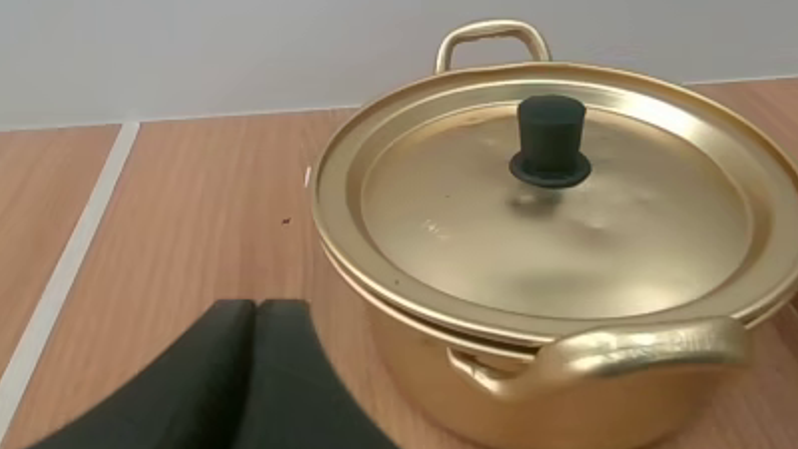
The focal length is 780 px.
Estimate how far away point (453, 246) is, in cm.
24.9
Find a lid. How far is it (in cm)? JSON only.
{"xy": [525, 204], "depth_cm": 25.6}
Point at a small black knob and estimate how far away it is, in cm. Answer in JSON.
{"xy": [549, 160], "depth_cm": 26.3}
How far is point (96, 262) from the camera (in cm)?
37.0
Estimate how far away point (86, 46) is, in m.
0.467
